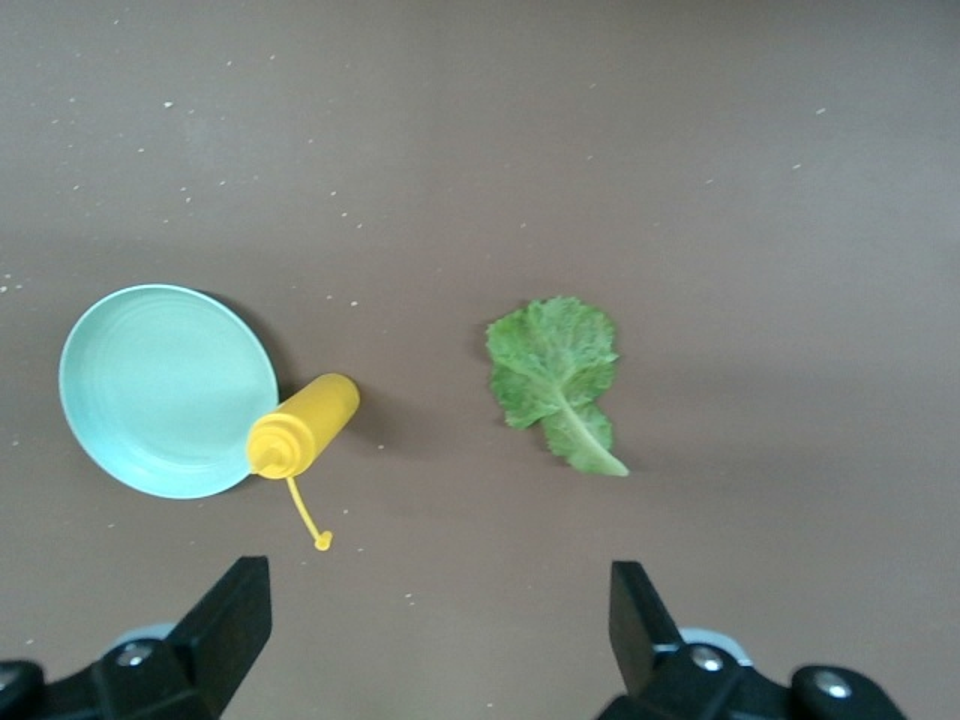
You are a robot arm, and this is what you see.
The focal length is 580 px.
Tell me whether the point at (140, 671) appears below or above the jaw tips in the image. Below.
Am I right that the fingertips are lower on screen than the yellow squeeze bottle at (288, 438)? Yes.
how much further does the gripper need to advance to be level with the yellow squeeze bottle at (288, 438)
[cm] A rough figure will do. 22 cm.
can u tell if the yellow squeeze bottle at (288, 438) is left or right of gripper Left.
